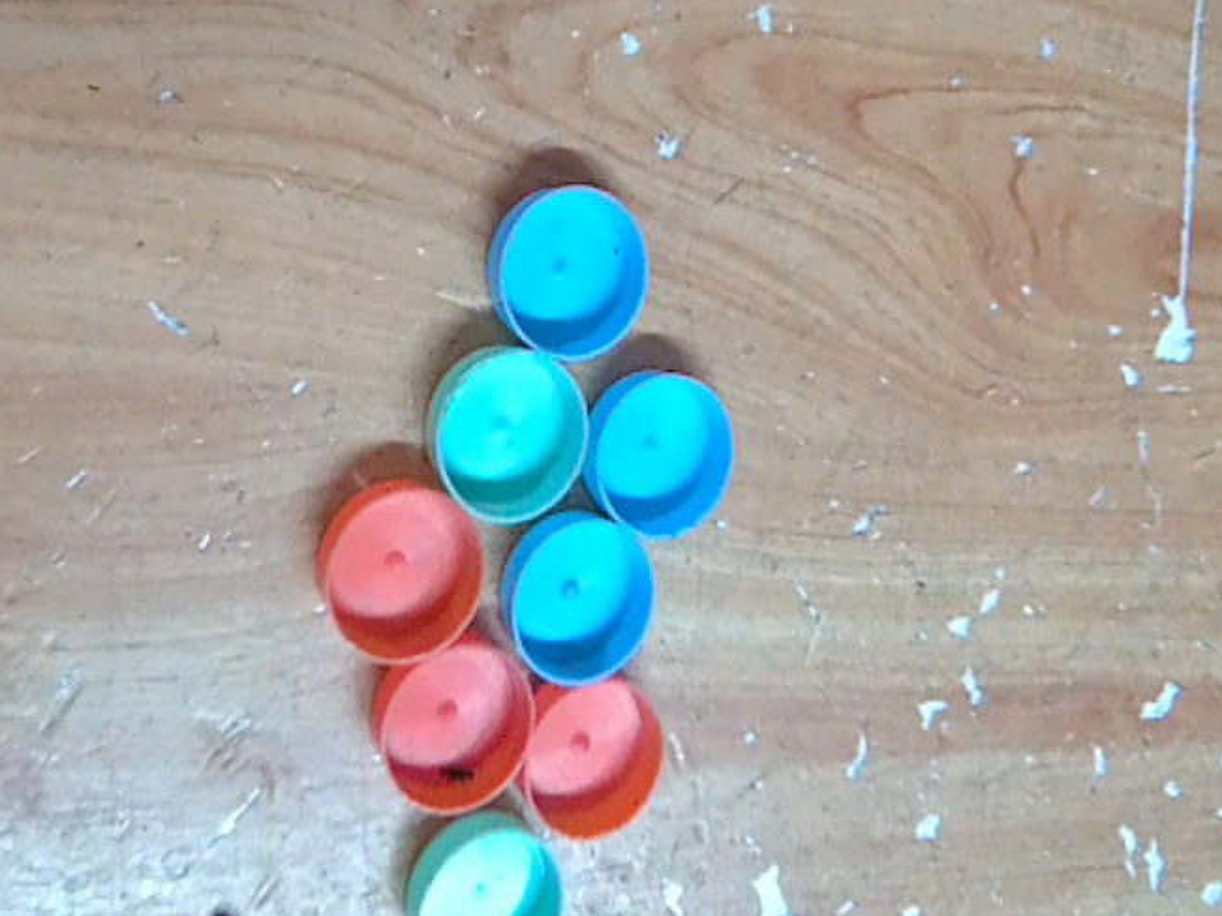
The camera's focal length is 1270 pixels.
Edge to edge, how wide is the blue cap located at (x=656, y=430)?
2.6 centimetres
Looking at the picture, what's the actual width of the red cap located at (x=406, y=556)?
(A) 1.2 centimetres (B) 5.7 centimetres (C) 2.7 centimetres
(C) 2.7 centimetres
Let me check the distance from the blue cap located at (x=656, y=430) to the red cap located at (x=406, y=556).
(A) 2.3 centimetres (B) 21.1 centimetres (C) 4.8 centimetres (D) 10.1 centimetres
(C) 4.8 centimetres
what is distance of the red cap located at (x=406, y=556) to the camera
(A) 5.8 centimetres (B) 10.9 centimetres (C) 38.7 centimetres (D) 20.6 centimetres
(D) 20.6 centimetres
